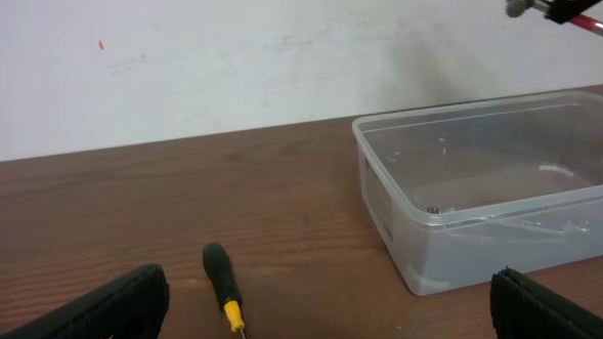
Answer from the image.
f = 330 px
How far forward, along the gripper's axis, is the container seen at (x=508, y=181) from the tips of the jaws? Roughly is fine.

30 cm.

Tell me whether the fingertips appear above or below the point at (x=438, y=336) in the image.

Above.

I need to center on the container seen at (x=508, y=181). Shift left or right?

Right.

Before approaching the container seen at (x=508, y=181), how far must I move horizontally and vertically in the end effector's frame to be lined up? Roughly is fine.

23 cm to the right, 13 cm down.

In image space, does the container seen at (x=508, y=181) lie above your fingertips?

Yes.

